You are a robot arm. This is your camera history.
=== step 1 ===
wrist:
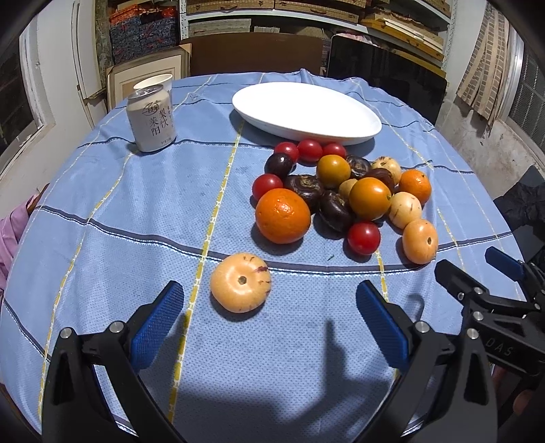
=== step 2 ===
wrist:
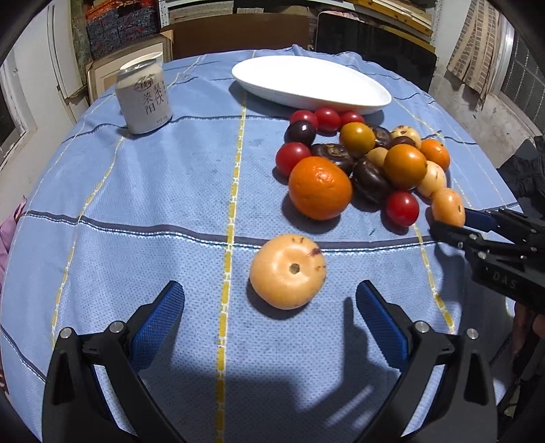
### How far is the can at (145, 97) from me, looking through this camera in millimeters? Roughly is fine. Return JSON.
{"estimate_mm": 174}

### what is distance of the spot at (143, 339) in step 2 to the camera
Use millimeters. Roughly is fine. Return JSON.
{"estimate_mm": 63}

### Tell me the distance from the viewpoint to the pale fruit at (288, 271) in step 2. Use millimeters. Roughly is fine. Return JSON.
{"estimate_mm": 101}

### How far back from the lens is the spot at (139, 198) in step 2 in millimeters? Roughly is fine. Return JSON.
{"estimate_mm": 158}

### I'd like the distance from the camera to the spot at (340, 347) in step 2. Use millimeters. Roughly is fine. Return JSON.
{"estimate_mm": 104}

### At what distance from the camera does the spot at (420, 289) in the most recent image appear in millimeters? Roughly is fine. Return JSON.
{"estimate_mm": 123}

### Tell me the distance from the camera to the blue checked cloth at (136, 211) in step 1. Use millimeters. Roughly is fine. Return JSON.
{"estimate_mm": 191}

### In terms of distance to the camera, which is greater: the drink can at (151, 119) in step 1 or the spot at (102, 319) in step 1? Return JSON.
{"estimate": "drink can at (151, 119) in step 1"}

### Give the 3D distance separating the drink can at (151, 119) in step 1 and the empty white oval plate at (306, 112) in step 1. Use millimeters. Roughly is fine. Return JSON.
{"estimate_mm": 260}

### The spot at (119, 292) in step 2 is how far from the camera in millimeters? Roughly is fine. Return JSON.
{"estimate_mm": 113}

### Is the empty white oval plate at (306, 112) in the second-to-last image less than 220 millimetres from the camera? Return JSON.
{"estimate": false}

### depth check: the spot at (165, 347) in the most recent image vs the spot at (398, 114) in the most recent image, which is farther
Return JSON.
{"estimate": "spot at (398, 114) in the most recent image"}

